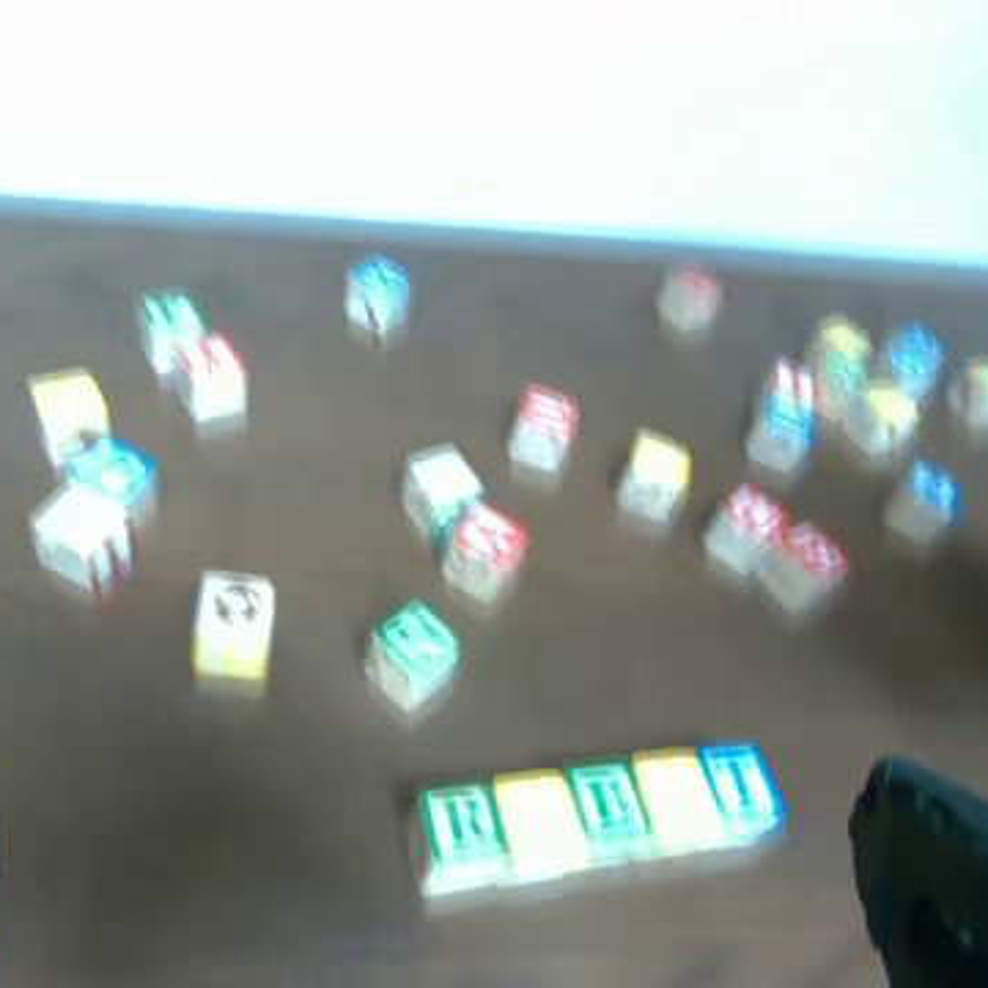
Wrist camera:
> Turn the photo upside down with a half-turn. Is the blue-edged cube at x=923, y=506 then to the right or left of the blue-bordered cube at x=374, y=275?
Left
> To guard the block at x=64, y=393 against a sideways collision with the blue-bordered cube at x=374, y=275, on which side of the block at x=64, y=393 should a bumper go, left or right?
Right
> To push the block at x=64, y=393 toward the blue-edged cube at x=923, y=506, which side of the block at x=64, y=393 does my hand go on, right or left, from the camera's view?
Left
